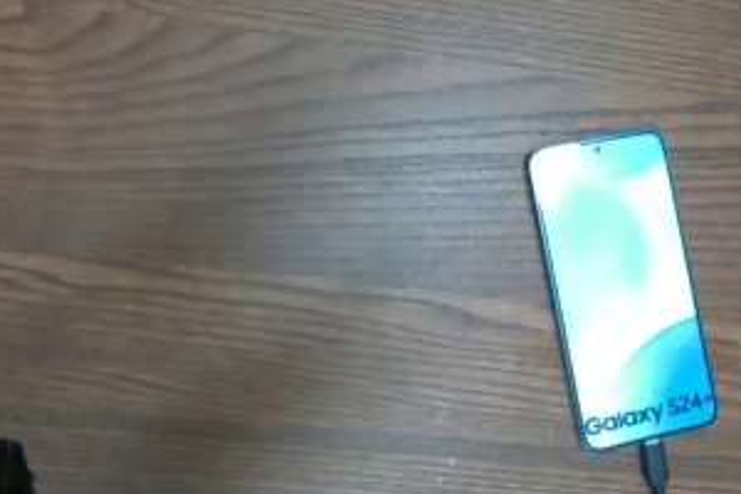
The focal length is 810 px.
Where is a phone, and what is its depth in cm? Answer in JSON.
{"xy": [621, 290], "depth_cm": 41.5}
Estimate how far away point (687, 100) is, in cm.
43.6
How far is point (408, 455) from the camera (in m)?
0.401
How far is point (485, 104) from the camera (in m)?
0.418
